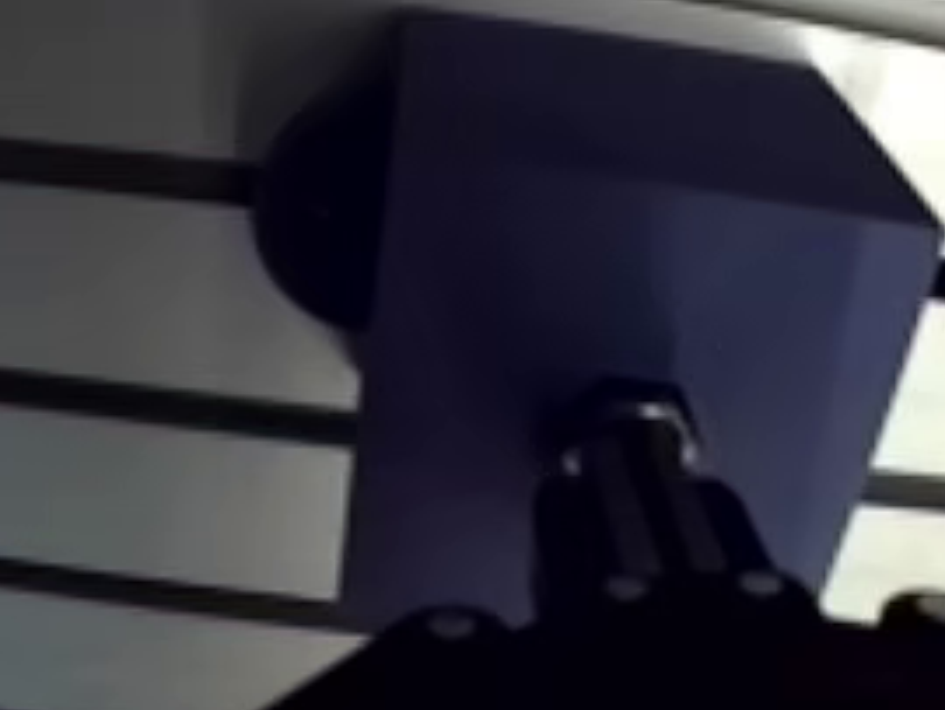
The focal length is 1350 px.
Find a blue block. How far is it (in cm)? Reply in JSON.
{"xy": [656, 218], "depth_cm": 16.8}
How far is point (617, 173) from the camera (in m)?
0.17
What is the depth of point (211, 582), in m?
0.29
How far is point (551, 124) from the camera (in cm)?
18.0
